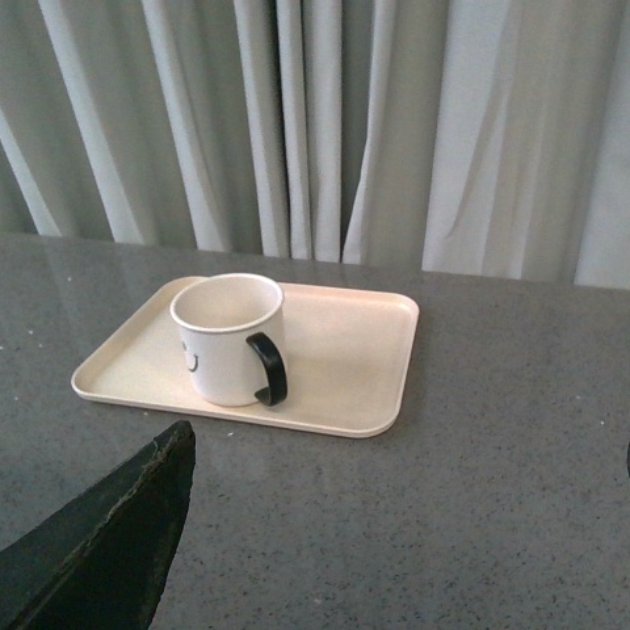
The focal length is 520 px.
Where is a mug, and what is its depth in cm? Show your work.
Pixel: (235, 368)
Endpoints: (225, 275), (231, 406)
Apparent span = sqrt((231 - 225)^2 + (406 - 275)^2) = 131 px
Actual span ≈ 11.7 cm
Distance from the camera = focal length * actual span / apparent span = 520 * 11.7 / 131 = 46.4 cm
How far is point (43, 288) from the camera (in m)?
0.640
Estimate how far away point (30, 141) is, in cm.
69.1
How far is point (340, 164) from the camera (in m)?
0.624
